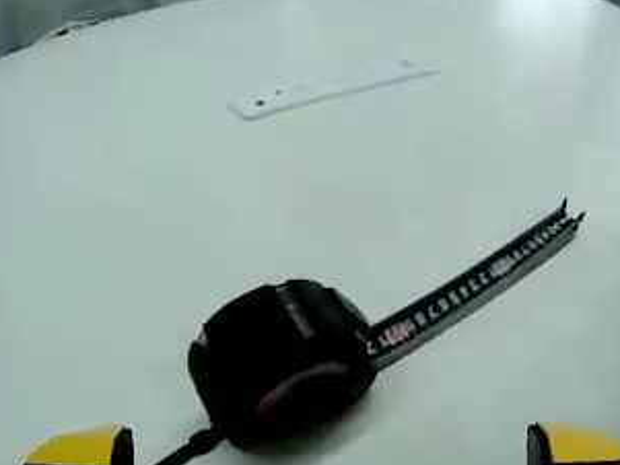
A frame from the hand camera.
Estimate depth: point column 518, row 447.
Answer: 20.7 cm
Estimate depth: point column 616, row 29.
Answer: 97.1 cm
Estimate depth: point column 590, row 352.
Answer: 24.7 cm
Estimate depth: point column 590, row 373.
Answer: 23.5 cm
Estimate depth: point column 612, row 334.
Answer: 25.5 cm
Estimate depth: point column 476, row 406.
Answer: 22.8 cm
Point column 178, row 332 and point column 616, row 29: distance?
Answer: 139.3 cm
What distance is point column 178, row 332 from the camera at?
Answer: 26.8 cm
